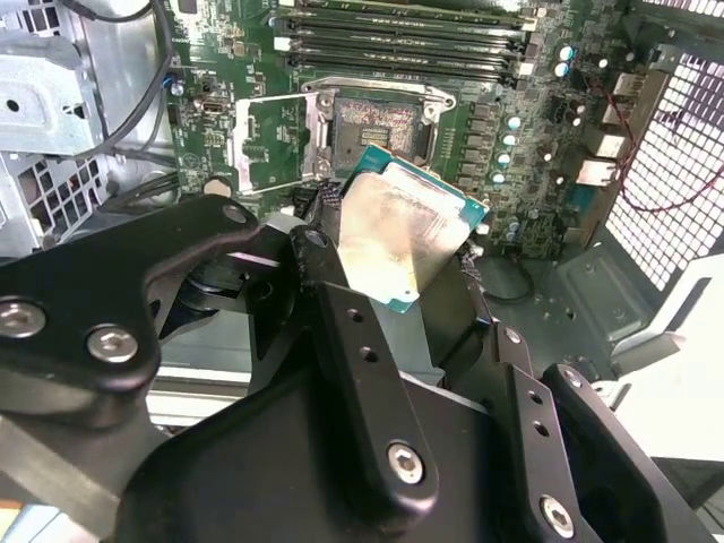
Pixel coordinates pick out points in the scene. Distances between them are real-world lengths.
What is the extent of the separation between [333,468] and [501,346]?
59 millimetres

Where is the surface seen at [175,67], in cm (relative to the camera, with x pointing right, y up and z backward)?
(-11.9, 13.1, -28.9)

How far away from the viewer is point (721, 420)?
0.263m

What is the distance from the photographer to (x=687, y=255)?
0.232 metres

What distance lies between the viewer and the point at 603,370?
249 millimetres

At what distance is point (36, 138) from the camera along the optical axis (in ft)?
0.768

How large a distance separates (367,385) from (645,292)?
0.251 meters

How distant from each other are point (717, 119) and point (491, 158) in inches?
5.18

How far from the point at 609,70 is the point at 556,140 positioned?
0.052 m

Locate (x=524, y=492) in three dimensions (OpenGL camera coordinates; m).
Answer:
(0.025, -0.034, -0.067)

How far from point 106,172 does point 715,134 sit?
1.295 feet

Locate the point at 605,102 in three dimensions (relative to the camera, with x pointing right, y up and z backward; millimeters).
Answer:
(157, 107, -284)

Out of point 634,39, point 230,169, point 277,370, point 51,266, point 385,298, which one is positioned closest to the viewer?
point 51,266

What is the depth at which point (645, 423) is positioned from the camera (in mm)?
260

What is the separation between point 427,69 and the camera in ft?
0.938

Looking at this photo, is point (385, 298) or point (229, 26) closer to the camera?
point (385, 298)

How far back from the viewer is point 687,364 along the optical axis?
23.7 centimetres

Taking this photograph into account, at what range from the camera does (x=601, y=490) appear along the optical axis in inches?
3.48

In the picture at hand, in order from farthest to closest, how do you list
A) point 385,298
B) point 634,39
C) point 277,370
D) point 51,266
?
point 634,39, point 385,298, point 277,370, point 51,266

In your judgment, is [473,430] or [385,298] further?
[385,298]

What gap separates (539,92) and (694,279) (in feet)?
0.494

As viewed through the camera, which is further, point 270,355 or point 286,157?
point 286,157

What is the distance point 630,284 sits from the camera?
0.272m
